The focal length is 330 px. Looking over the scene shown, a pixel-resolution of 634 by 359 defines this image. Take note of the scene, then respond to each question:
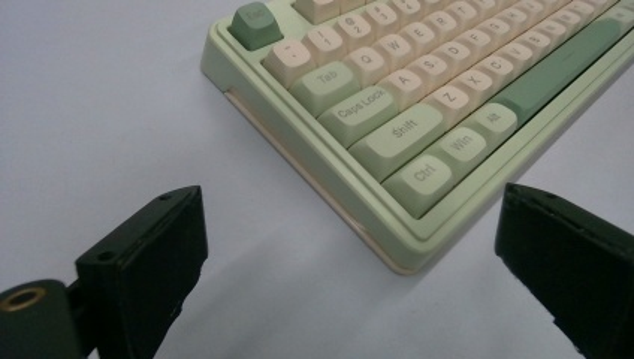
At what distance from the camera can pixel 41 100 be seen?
155mm

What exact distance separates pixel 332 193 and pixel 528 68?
0.12 m

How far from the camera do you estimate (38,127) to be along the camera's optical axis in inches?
5.77

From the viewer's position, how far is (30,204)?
0.13 metres

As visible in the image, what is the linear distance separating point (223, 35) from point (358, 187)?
9.4 centimetres

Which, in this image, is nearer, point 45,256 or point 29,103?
point 45,256

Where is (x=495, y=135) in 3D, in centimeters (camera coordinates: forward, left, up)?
(13.0, -7.2, 1.8)

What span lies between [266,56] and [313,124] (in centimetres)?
4.3

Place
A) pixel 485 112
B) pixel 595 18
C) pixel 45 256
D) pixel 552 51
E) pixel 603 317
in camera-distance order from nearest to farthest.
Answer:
1. pixel 603 317
2. pixel 45 256
3. pixel 485 112
4. pixel 552 51
5. pixel 595 18

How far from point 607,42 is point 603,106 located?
0.04 m

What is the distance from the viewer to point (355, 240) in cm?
13.0

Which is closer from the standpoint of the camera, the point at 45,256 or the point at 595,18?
the point at 45,256

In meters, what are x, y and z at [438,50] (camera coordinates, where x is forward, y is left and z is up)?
(0.155, -0.058, 0.062)

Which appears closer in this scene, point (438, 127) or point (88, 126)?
point (438, 127)

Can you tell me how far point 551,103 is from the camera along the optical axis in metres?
0.15

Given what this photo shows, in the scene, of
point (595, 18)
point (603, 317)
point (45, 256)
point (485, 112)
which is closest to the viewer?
point (603, 317)

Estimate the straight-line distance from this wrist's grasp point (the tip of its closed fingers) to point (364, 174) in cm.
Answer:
1.3

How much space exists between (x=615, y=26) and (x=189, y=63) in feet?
0.80

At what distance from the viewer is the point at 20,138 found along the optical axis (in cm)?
14.3

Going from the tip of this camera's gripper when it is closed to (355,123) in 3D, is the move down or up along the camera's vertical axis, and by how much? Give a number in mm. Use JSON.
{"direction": "up", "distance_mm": 29}

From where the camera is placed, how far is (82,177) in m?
0.14

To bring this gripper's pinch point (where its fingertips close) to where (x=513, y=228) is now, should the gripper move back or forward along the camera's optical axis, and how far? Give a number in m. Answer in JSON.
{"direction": "back", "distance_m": 0.030}

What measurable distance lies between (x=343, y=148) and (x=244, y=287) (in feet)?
0.20

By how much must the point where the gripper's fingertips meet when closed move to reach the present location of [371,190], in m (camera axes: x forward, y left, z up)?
(0.002, -0.010, 0.004)

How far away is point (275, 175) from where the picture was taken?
14.3cm

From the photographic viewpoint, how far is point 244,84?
144mm

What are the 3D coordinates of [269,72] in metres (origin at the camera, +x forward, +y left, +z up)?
(0.139, 0.020, 0.046)
